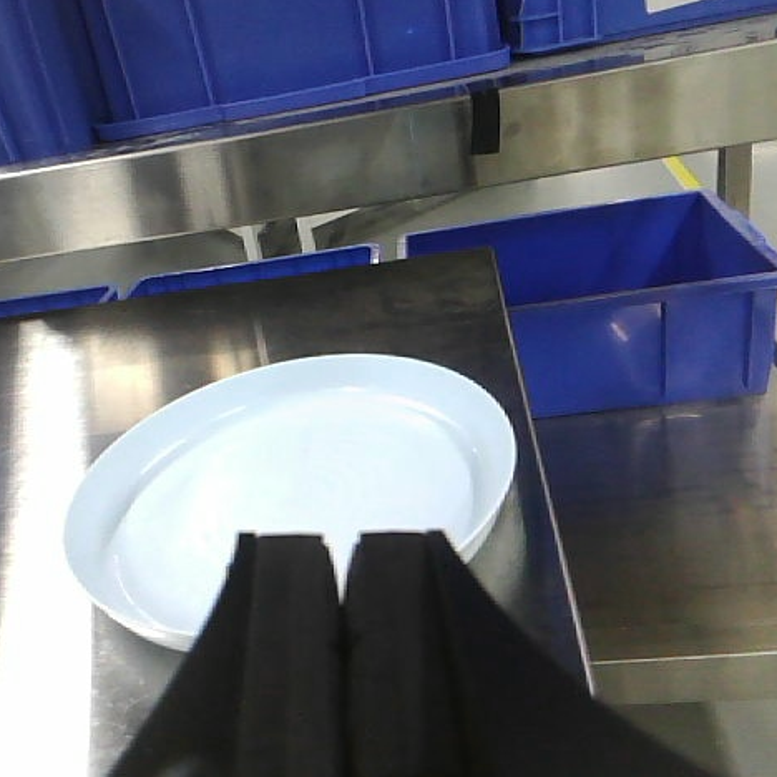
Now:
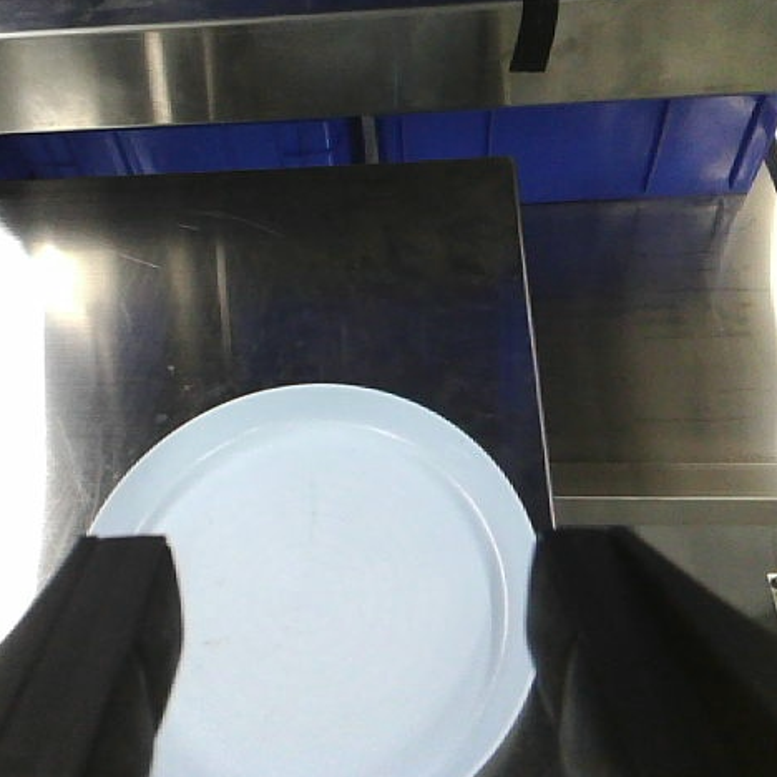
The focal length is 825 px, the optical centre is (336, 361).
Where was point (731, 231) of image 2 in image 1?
[756, 423]
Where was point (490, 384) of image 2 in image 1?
[473, 363]
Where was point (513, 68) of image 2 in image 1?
[473, 152]
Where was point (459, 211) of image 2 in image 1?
[444, 277]
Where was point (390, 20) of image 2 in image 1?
[369, 120]
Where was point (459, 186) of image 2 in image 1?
[444, 265]
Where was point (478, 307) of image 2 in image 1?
[462, 324]
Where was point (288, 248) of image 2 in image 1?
[298, 313]
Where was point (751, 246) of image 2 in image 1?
out of view
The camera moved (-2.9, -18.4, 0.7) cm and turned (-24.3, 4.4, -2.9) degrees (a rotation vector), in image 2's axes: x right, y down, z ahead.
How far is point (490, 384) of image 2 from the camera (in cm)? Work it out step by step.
In image 1: (473, 363)
Lens distortion: small
Corrected for the turn = (473, 363) rotated by (24.3, -4.4, 2.9) degrees = (427, -1)
Parallax in y = -1 - 384 = -385 px
Pixels from centre = -1 - 361 = -362 px
Depth = (focal length × move down - pixels from centre × move ahead) / parallax = (825 × (-18.4) - (-362) × 0.7) / (-385) = (-15180 - (-253.4)) / (-385) = -14926.6 / (-385) = 38.8 cm
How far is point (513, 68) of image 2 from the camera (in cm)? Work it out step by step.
In image 1: (473, 152)
Lens distortion: small
Corrected for the turn = (473, 152) rotated by (24.3, -4.4, 2.9) degrees = (455, -282)
Parallax in y = -282 - 68 = -350 px
Pixels from centre = -282 - 361 = -643 px
Depth = (focal length × move down - pixels from centre × move ahead) / parallax = (825 × (-18.4) - (-643) × 0.7) / (-350) = (-15180 - (-450.1)) / (-350) = -14729.9 / (-350) = 42.1 cm
